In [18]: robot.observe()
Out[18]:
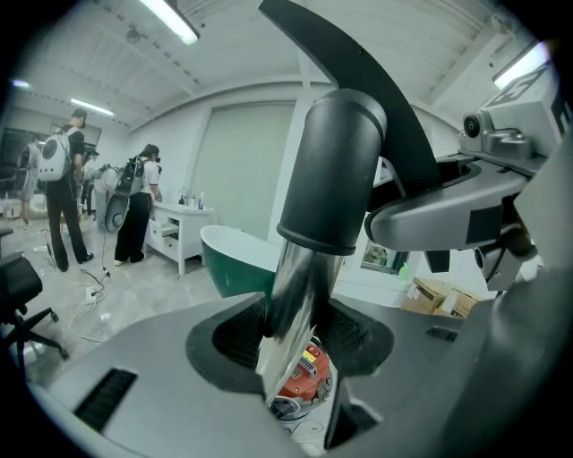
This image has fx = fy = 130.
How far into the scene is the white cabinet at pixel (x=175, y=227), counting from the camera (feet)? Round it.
About 4 ft.
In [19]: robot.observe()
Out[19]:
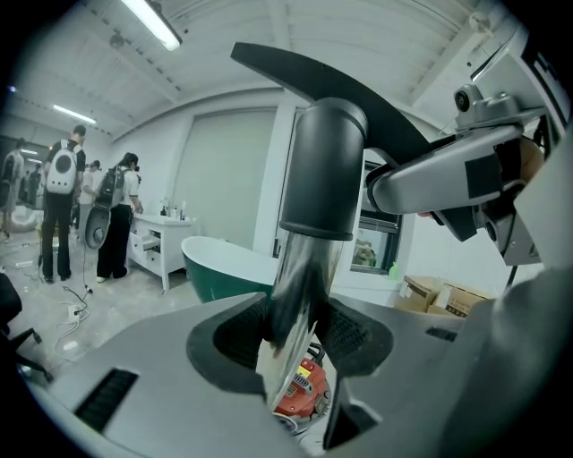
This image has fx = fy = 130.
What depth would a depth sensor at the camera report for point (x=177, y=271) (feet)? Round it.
About 5 ft.
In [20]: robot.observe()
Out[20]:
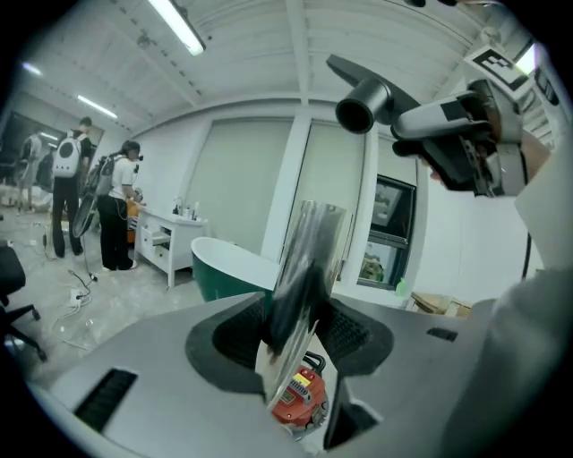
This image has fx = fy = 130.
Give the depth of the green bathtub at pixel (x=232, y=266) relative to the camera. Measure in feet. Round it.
About 4 ft.
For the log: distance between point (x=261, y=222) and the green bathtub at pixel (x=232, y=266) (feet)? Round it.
About 2 ft.
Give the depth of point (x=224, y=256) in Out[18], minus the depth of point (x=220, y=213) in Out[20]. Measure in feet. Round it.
-3 ft.
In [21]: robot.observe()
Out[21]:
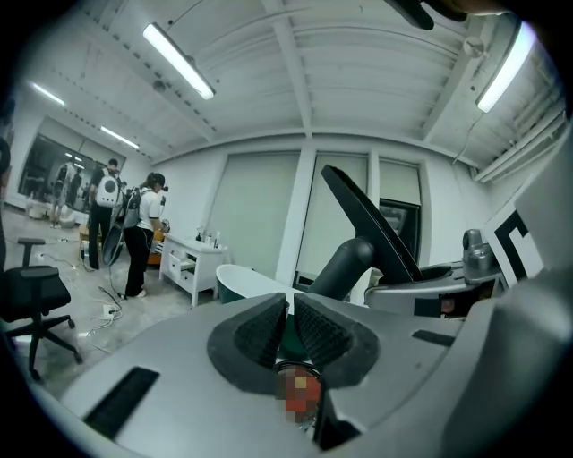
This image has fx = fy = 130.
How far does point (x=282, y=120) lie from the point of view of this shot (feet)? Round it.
About 6 ft.
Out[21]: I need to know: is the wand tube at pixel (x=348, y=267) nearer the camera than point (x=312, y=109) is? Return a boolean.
True
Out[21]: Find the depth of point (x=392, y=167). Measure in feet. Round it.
About 5 ft.
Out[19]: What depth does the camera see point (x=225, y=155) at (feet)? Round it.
About 5 ft.
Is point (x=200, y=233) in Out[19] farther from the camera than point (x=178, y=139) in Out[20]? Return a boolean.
False
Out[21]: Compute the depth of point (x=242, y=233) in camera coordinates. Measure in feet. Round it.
About 7 ft.
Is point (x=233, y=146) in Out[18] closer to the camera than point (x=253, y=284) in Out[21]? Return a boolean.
False
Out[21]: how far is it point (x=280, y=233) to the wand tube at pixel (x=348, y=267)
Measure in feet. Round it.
About 6 ft.
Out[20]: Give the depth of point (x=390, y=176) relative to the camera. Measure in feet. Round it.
About 5 ft.
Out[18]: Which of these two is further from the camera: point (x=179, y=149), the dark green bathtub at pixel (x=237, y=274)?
Point (x=179, y=149).
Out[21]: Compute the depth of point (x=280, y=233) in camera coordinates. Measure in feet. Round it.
About 6 ft.
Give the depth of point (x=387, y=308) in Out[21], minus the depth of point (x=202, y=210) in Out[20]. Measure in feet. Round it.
-6 ft.
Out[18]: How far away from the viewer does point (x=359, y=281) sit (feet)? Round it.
About 5 ft.
